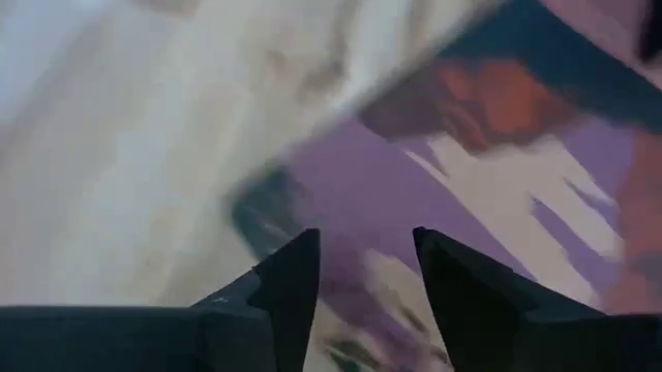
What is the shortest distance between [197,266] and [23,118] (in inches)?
4.30

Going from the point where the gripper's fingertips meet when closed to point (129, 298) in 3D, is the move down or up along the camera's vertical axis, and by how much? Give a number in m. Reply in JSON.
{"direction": "down", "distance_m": 0.022}

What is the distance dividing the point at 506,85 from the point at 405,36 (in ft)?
0.165

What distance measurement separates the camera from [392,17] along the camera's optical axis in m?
0.160

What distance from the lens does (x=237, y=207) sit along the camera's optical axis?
13.3 cm

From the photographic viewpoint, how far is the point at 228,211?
0.133 meters

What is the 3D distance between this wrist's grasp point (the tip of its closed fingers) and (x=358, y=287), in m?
0.022

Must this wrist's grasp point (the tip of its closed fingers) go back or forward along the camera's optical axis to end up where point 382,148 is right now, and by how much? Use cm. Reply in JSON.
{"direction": "forward", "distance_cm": 3.0}

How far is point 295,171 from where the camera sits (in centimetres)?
13.7

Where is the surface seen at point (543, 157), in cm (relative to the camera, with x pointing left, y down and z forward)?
(-8.6, -1.3, 13.6)

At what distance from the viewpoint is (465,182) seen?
13.4cm

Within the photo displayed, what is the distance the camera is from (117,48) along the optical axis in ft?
0.523

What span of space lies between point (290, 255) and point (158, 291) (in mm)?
71

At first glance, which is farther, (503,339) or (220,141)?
(220,141)

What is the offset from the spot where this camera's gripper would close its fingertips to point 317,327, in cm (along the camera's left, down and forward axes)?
(1.6, 3.0, 0.9)

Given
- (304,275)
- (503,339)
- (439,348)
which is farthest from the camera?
(439,348)

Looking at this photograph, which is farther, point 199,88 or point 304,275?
point 199,88

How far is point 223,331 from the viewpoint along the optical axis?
3.9 cm

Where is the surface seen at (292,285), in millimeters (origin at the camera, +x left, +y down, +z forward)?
(9, 20, 70)

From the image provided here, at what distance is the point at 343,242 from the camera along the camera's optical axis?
128 millimetres

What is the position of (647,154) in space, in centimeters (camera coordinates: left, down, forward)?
(-12.8, -1.4, 13.5)

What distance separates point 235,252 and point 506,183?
0.110m

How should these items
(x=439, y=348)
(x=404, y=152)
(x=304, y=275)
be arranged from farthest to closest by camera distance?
(x=404, y=152) > (x=439, y=348) > (x=304, y=275)

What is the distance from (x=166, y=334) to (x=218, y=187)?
106 millimetres

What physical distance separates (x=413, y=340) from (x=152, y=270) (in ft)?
0.327

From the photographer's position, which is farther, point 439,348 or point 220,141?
point 220,141

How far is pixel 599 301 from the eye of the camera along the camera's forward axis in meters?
0.119
